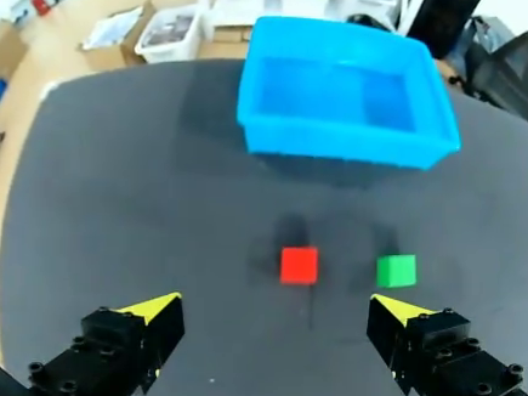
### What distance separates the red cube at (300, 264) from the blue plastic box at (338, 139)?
12.1 cm.

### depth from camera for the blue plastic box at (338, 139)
23.4 cm.

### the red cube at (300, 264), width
3.3 cm.

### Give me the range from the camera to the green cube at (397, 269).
21.9 cm.

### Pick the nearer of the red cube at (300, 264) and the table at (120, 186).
The red cube.

